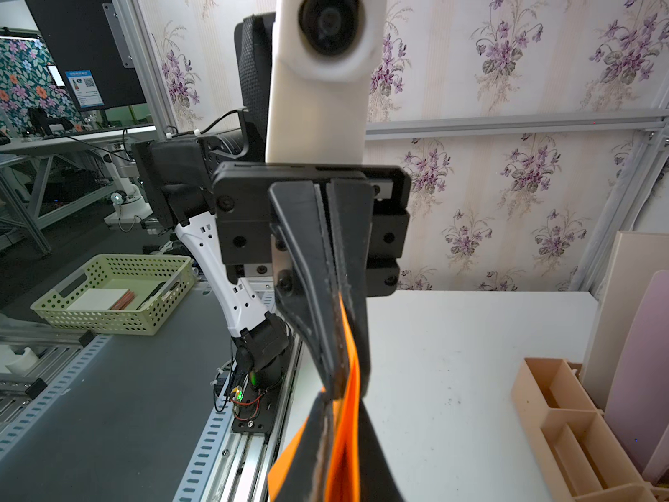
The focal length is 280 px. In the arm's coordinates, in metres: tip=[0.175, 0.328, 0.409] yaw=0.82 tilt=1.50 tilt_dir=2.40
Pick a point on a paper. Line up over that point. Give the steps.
Paper: pixel (345, 452)
Spot straight below the gripper: (334, 410)
Gap right in the picture ≈ 0.004 m
Gap up in the picture ≈ -0.021 m
Picture right, in the arm's axes = (cos(yaw), sin(yaw)) = (cos(0.82), sin(0.82)) = (0.682, 0.731)
Picture up, in the arm's axes = (-sin(yaw), cos(yaw)) = (-0.731, 0.682)
Move = gap right * picture right + gap up * picture up = 0.004 * (0.682, 0.731) + (-0.021) * (-0.731, 0.682) = (0.018, -0.011) m
New position = tip + move = (0.175, 0.328) + (0.018, -0.011) = (0.193, 0.317) m
Length of the move = sqrt(0.018^2 + (-0.011)^2) = 0.021 m
Lined up to begin with (within 0.02 m)? 0.021 >= 0.02, so no
